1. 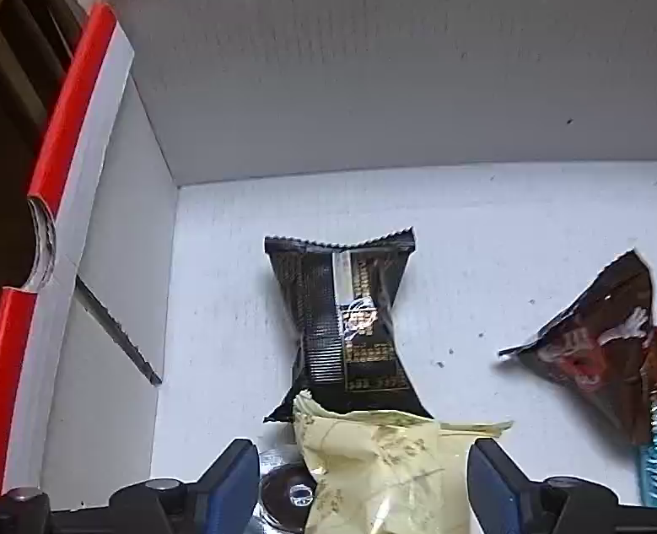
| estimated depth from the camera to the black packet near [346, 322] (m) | 0.208 |
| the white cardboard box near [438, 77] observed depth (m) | 0.239 |
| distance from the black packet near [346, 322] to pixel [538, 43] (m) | 0.130 |
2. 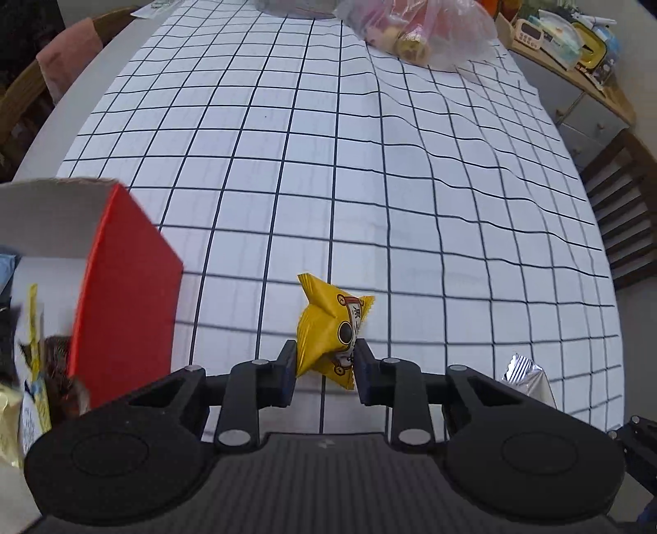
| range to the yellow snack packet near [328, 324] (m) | 0.133 |
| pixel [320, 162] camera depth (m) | 0.265 |
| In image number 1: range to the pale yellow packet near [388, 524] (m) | 0.160 |
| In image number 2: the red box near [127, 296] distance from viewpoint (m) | 0.132 |
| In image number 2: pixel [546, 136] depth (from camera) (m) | 0.343 |
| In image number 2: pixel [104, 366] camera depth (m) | 0.110 |
